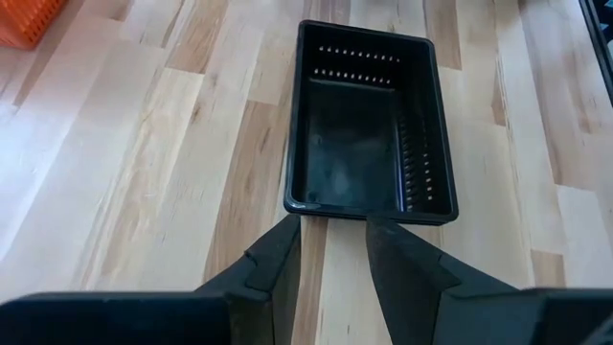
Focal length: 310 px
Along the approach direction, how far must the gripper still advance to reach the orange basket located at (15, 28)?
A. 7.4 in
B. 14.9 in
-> A. 7.4 in
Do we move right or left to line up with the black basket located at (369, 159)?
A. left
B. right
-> B. right
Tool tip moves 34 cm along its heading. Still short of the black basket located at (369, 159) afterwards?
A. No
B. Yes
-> A. No
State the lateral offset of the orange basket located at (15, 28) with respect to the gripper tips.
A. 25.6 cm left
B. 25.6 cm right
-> A. 25.6 cm left
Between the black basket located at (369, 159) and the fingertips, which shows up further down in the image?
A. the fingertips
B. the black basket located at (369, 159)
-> A. the fingertips
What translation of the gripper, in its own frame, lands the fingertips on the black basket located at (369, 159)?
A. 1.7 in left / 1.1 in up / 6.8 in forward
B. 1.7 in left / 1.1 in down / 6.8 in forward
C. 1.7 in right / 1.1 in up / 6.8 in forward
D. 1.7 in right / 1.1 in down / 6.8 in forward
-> D. 1.7 in right / 1.1 in down / 6.8 in forward
